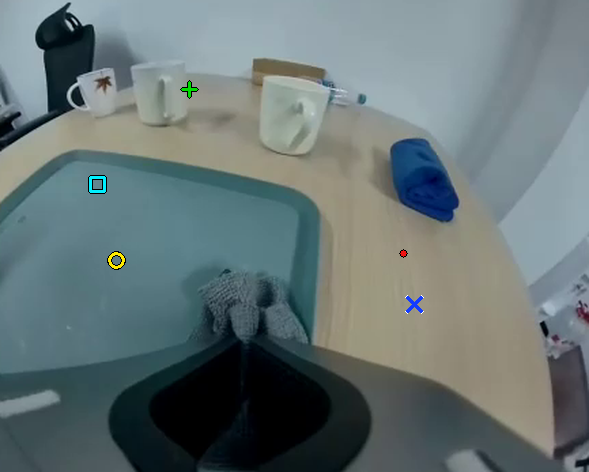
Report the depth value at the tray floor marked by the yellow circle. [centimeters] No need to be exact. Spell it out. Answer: Twelve centimetres.
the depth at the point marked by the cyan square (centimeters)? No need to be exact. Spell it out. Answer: Sixteen centimetres.
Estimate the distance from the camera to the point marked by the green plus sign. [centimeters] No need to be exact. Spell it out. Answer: Forty-five centimetres.
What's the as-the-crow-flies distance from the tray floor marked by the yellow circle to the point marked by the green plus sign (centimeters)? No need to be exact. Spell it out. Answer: Fifty-seven centimetres.
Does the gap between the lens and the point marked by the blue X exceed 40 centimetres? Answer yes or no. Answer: No.
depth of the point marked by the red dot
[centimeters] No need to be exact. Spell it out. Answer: Twenty centimetres.
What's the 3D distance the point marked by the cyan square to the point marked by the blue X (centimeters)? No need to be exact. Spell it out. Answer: Thirty-four centimetres.
